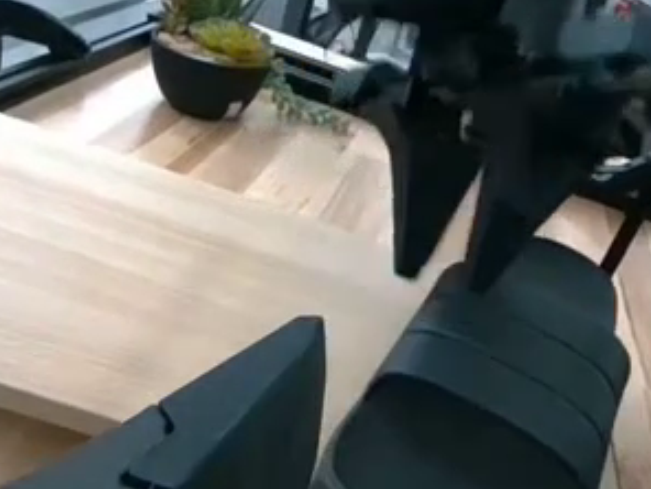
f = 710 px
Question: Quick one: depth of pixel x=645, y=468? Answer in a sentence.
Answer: The camera is 39.6 centimetres from pixel x=645, y=468.

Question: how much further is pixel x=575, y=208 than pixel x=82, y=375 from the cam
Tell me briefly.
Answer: Roughly 38.9 centimetres farther from the camera.

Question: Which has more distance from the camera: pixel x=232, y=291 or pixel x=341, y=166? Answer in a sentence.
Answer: I'd go with pixel x=341, y=166.

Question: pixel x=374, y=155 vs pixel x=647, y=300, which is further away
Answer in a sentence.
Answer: Pixel x=374, y=155 is further.

